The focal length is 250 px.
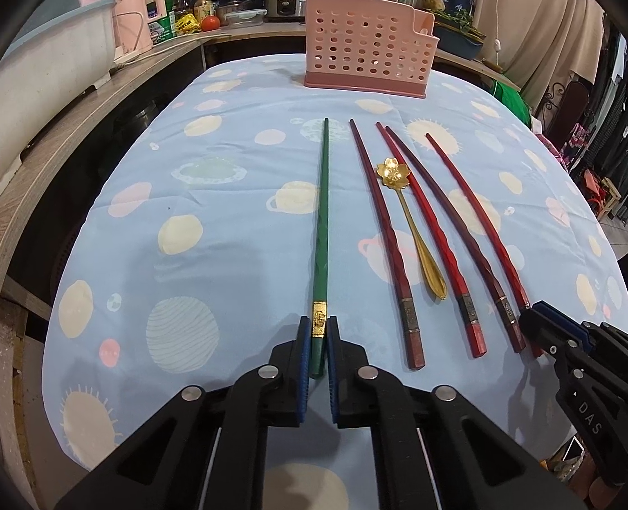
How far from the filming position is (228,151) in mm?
207

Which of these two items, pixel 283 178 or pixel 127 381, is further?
pixel 283 178

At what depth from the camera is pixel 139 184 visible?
187 mm

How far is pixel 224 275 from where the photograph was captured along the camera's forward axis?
143mm

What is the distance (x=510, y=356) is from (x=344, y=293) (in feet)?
0.40

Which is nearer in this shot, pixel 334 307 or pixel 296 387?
pixel 296 387

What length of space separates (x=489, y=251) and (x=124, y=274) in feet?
0.88

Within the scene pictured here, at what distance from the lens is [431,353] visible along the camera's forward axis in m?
0.12

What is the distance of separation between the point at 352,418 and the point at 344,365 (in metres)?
0.02

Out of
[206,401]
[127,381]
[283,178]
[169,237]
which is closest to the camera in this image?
[206,401]

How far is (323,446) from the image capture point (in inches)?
3.77

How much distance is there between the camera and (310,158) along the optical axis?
0.663ft

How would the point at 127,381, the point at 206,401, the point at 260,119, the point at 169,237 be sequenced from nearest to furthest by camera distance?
the point at 206,401 → the point at 127,381 → the point at 169,237 → the point at 260,119

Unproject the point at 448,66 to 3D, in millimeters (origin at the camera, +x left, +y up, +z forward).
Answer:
(-483, 689, 621)

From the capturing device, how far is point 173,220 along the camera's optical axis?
16.5 centimetres

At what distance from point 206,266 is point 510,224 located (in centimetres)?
24.7

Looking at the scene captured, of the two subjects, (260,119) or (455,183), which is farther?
(260,119)

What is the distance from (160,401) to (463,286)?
0.19 metres

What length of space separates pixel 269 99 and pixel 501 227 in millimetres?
294

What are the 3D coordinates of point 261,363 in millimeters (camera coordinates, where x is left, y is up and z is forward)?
(27, -55, 118)

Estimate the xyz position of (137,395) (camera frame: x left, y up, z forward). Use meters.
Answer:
(0.102, -0.080, 0.100)

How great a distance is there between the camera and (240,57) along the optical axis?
24.69 inches

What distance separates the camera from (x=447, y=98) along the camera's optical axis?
31.7 cm
